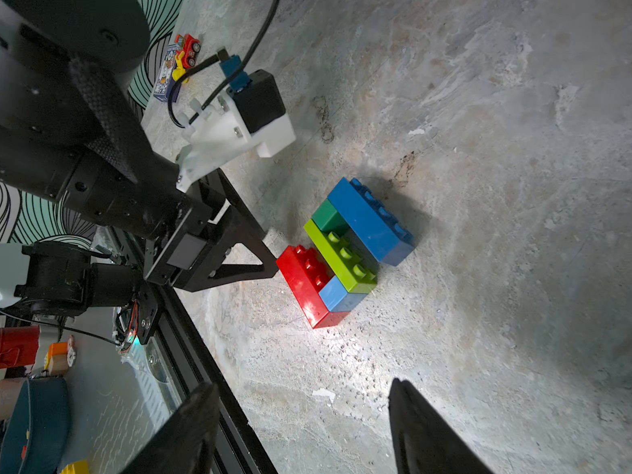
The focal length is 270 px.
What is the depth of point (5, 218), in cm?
57.1
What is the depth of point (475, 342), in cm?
15.9
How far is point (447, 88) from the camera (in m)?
0.185
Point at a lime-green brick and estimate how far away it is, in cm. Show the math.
Location: (356, 277)
Edges: (310, 219), (368, 292)
Apparent span = √((368 − 310)² + (292 − 219)²) = 93 px
Real span ≈ 6.4 cm
Distance from the camera = focal length × real span / apparent span = 270 × 6.4 / 93 = 18.6 cm
